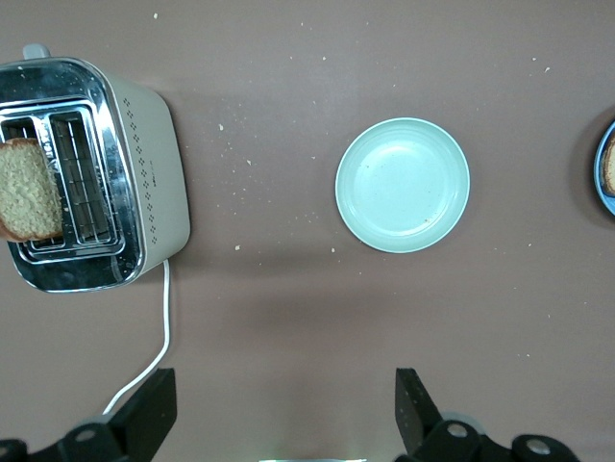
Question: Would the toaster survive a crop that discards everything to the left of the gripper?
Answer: no

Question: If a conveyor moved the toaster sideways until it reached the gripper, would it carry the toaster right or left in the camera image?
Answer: right

